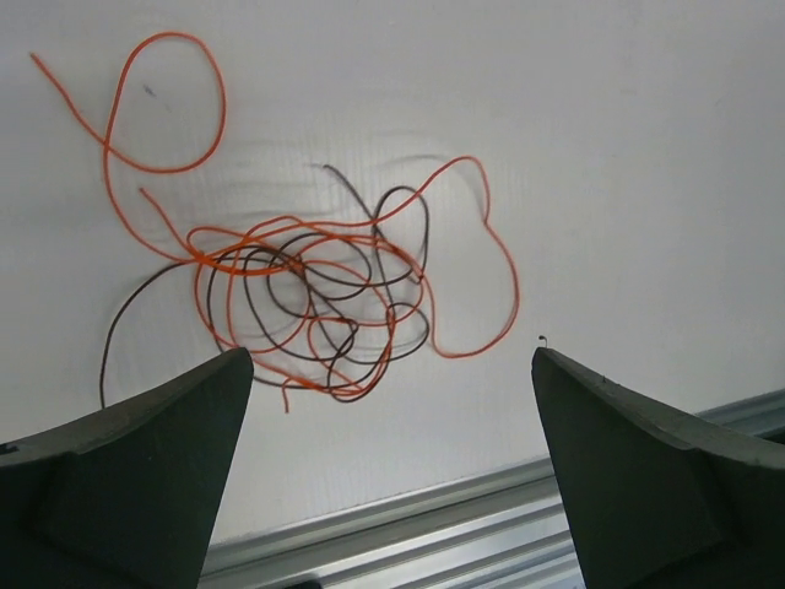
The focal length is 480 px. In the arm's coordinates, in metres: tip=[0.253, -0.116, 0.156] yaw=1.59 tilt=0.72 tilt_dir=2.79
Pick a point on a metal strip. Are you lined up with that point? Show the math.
Metal strip: at (492, 530)
Going straight down, the gripper lands at: (299, 284)
Offset right in the picture ≈ 0.149 m
Offset up in the picture ≈ -0.211 m
Picture right, in the arm's axes = (cos(yaw), sin(yaw)) = (cos(1.59), sin(1.59)) = (-0.019, 1.000)
Picture up, in the arm's axes = (-sin(yaw), cos(yaw)) = (-1.000, -0.019)
Move = offset right · picture right + offset up · picture up = 0.149 · (-0.019, 1.000) + (-0.211) · (-1.000, -0.019) = (0.208, 0.153) m
Goal = tip + move = (0.253, -0.116) + (0.208, 0.153) = (0.461, 0.037) m
Distance to move = √(0.208² + 0.153²) = 0.258 m
Lined up (within 0.02 m)? 0.258 ≥ 0.02, so no
